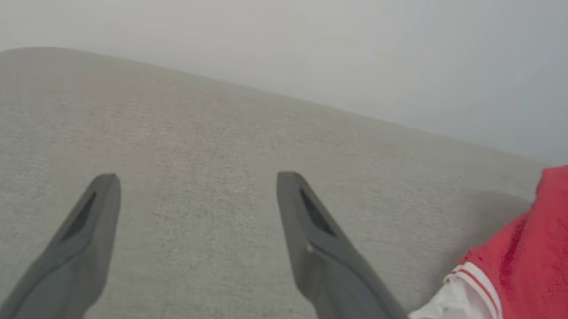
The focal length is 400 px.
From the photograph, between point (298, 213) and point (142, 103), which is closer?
point (298, 213)

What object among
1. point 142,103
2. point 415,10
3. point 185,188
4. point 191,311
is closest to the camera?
point 191,311

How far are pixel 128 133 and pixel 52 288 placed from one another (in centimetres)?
26.8

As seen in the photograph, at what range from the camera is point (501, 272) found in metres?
0.30

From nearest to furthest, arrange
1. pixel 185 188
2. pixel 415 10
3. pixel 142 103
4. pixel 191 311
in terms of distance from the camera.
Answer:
pixel 191 311
pixel 185 188
pixel 142 103
pixel 415 10

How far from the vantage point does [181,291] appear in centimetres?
22.5

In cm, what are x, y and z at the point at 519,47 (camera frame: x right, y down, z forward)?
(34.7, -17.0, 64.7)

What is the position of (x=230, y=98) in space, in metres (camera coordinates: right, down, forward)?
(-0.055, -0.062, 0.404)

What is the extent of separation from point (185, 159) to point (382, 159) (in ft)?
0.59

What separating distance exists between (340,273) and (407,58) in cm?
61.4

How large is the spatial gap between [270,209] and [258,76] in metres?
0.38

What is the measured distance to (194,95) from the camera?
39.1 centimetres

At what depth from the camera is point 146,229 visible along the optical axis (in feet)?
0.81

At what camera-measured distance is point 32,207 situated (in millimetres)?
235

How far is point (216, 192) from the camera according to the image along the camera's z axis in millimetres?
289

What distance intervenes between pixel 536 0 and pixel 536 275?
464 millimetres

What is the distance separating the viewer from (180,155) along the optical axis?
1.016 ft

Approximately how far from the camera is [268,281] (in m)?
0.25

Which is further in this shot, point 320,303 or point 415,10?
point 415,10

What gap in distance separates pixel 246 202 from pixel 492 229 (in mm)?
201

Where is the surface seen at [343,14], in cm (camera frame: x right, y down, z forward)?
(8.5, -21.0, 58.4)

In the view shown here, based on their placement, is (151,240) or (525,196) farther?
(525,196)

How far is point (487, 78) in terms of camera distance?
0.68 metres
